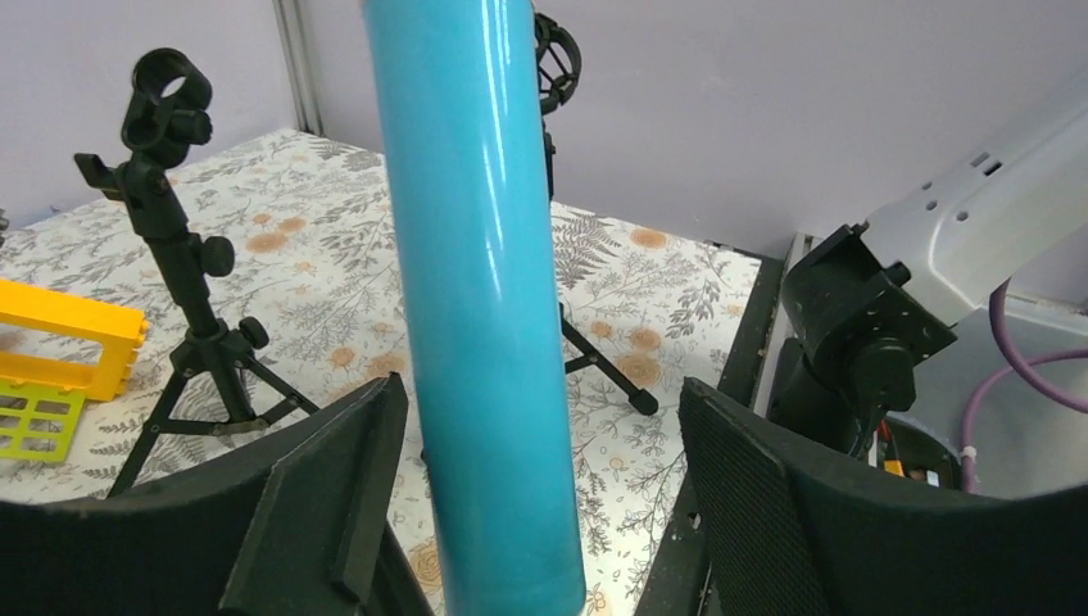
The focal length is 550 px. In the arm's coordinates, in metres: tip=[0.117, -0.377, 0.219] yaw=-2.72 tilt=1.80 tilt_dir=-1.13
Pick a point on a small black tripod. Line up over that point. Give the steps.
Small black tripod: at (168, 122)
Spot straight below the gripper: (538, 383)
Gap right in the picture ≈ -0.181 m
Gap up in the picture ≈ 0.156 m
Picture right, in the arm's axes = (cos(yaw), sin(yaw)) = (cos(-2.72), sin(-2.72)) = (-0.912, -0.409)
Picture up, in the arm's axes = (-sin(yaw), cos(yaw)) = (0.409, -0.912)
Move = gap right · picture right + gap up · picture up = -0.181 · (-0.912, -0.409) + 0.156 · (0.409, -0.912) = (0.229, -0.068) m
Goal = tip + move = (0.117, -0.377) + (0.229, -0.068) = (0.346, -0.445) m
Length of the move = √(0.229² + (-0.068)²) = 0.239 m
Lined up before moving (within 0.02 m)? 0.239 ≥ 0.02, so no
